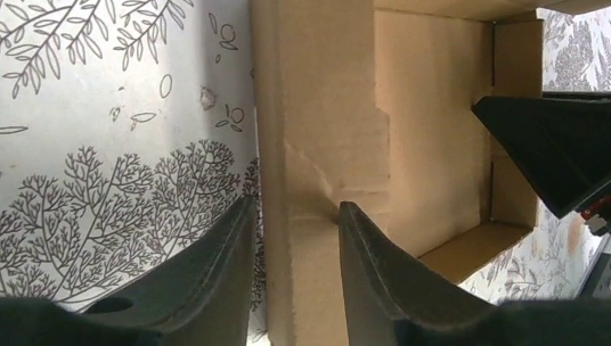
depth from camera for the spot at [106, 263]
The spot at [106, 263] sits about 14.5 centimetres away.
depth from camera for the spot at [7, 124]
The spot at [7, 124] sits about 12.2 centimetres away.
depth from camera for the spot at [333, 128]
The spot at [333, 128] sits about 15.2 centimetres away.
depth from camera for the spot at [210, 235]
The spot at [210, 235] sits about 11.3 centimetres away.
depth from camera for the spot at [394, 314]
The spot at [394, 314] sits about 6.8 centimetres away.
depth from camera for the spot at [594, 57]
The spot at [594, 57] sits about 48.1 centimetres away.
